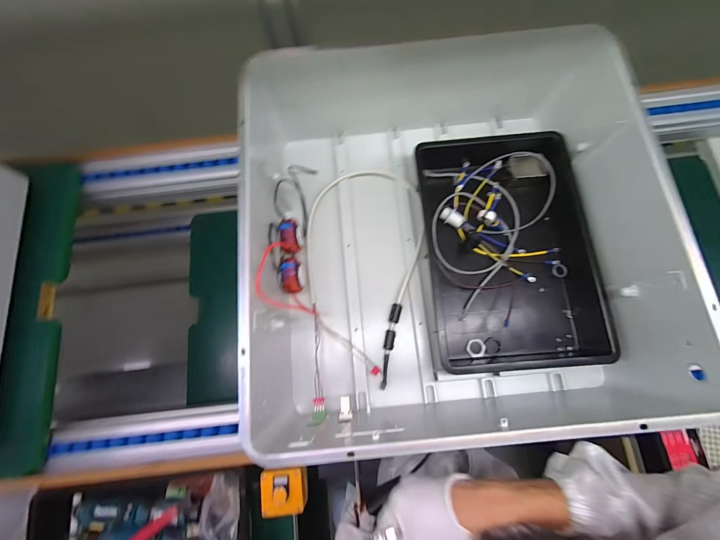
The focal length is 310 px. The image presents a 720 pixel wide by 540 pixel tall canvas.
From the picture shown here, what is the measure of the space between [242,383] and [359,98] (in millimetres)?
677

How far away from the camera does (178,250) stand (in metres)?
1.803

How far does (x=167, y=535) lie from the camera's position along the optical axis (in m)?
0.620

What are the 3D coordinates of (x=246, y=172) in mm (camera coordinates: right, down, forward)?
(-168, -145, 456)

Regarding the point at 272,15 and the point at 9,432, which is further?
the point at 9,432

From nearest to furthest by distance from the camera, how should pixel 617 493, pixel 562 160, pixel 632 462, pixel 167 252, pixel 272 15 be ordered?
1. pixel 617 493
2. pixel 272 15
3. pixel 562 160
4. pixel 632 462
5. pixel 167 252

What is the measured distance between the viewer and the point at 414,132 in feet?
2.280

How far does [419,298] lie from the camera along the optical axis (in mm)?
611

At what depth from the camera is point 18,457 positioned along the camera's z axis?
76.7 cm

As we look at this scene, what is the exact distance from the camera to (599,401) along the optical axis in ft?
1.898

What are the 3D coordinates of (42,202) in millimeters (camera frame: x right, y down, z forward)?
(-733, -156, 708)

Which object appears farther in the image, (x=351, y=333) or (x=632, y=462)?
(x=632, y=462)

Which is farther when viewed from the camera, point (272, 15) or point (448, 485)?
point (272, 15)

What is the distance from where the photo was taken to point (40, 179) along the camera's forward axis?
28.28 inches

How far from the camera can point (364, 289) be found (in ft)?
2.029

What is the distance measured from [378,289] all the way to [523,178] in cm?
37.8

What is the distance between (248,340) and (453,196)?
48.3cm

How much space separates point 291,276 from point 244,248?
13.8cm

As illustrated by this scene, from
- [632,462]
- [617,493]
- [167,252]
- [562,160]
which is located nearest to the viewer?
[617,493]

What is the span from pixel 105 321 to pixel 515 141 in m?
1.746

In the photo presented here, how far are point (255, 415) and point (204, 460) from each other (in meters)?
0.379

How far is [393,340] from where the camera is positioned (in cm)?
59.2

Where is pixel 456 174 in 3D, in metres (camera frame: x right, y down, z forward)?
(0.205, -0.201, 0.648)
